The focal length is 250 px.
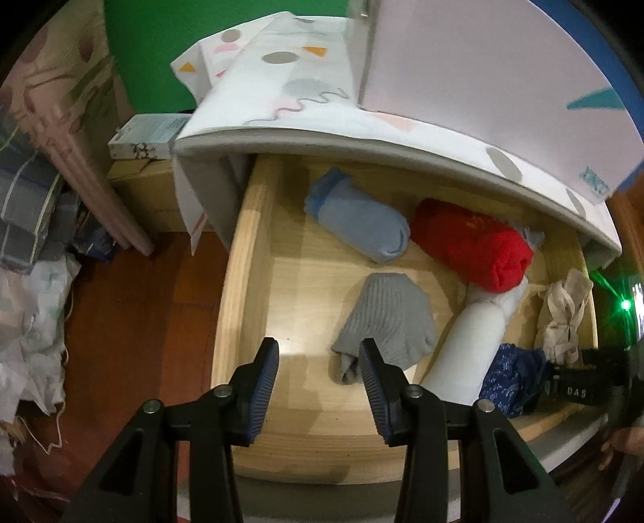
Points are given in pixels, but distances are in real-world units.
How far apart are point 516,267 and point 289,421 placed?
0.717ft

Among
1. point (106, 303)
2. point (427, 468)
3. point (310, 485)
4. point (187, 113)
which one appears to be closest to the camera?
point (427, 468)

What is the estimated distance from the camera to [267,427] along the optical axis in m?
0.174

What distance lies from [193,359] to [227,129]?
493 mm

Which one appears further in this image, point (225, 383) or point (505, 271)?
point (505, 271)

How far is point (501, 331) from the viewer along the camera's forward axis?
16.4 cm

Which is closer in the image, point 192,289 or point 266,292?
point 266,292

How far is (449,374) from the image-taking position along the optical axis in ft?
0.535

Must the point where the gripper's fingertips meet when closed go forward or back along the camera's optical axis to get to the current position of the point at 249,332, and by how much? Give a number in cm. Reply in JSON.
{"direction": "forward", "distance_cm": 2.6}

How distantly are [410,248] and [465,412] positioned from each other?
19.8cm

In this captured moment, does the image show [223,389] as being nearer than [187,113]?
Yes

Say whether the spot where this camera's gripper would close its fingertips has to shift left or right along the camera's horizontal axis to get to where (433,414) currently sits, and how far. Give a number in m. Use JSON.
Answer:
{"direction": "right", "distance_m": 0.035}

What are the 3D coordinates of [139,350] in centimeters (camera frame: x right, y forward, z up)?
(-42.6, 45.8, -17.5)

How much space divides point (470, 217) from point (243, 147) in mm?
189

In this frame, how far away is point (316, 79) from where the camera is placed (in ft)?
0.418

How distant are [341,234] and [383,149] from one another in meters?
0.100

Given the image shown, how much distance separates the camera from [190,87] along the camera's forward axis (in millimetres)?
268

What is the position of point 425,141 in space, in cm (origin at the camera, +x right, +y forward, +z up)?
(5.8, 11.0, 7.3)

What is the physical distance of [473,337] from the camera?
0.538 feet

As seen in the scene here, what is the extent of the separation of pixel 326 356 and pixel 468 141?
7.61 inches

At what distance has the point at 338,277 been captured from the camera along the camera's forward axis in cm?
22.5

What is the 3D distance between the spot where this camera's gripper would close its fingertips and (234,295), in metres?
0.055

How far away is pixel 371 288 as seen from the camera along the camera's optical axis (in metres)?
0.183

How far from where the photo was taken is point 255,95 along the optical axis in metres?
0.117

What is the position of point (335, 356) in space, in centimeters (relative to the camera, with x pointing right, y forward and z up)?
(1.4, 20.1, -6.7)

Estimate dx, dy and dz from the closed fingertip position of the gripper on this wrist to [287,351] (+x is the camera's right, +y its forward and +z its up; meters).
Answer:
(-0.025, 0.069, -0.027)

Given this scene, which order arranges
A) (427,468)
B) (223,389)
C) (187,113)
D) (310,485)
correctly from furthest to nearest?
(187,113), (310,485), (223,389), (427,468)
